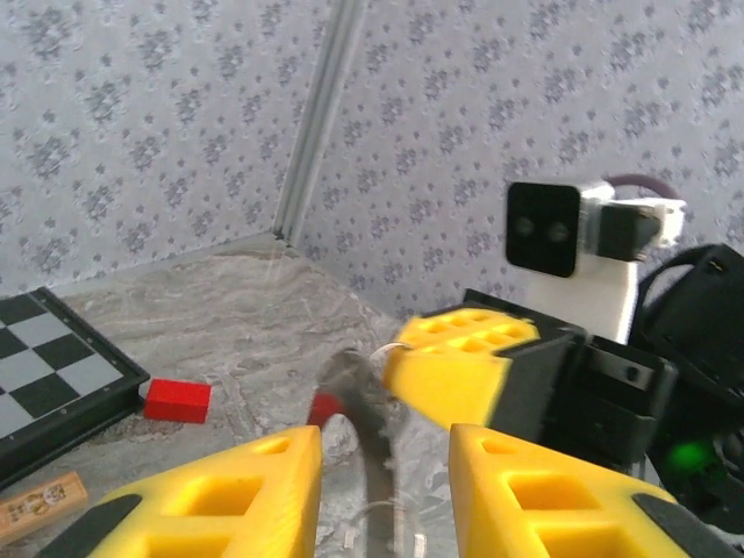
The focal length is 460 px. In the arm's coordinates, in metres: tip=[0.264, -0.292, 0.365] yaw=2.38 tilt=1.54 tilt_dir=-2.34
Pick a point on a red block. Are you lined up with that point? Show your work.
Red block: pixel (177, 400)
Spot straight below the gripper: below the image
Offset right in the image ≈ -0.118 m
Offset up in the image ≈ 0.281 m
Image right, in the arm's axes = (cos(yaw), sin(yaw)) = (cos(2.38), sin(2.38)) = (-0.724, 0.690)
Image up, in the arm's axes = (-sin(yaw), cos(yaw)) = (-0.690, -0.724)
Move = offset right * image right + offset up * image up = -0.118 * (-0.724, 0.690) + 0.281 * (-0.690, -0.724) = (-0.108, -0.285) m
New position = tip + move = (0.264, -0.292) + (-0.108, -0.285) = (0.156, -0.577) m
Distance to move = sqrt((-0.108)^2 + (-0.285)^2) = 0.305 m
Lined up (within 0.02 m)? 0.305 >= 0.02, so no
